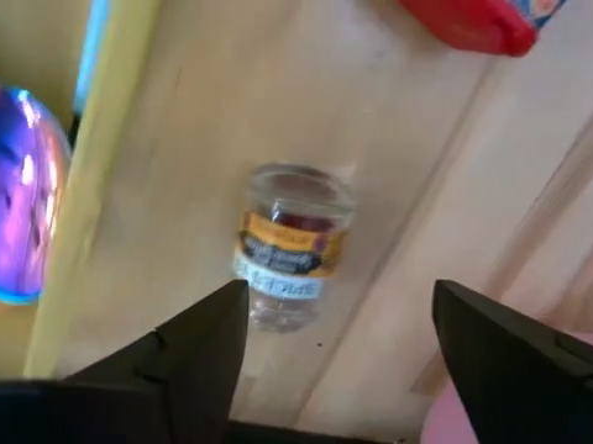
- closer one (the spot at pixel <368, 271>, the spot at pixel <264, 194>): The spot at pixel <264, 194>
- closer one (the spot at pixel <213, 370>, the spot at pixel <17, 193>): The spot at pixel <213, 370>
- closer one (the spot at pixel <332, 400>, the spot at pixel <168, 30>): The spot at pixel <168, 30>
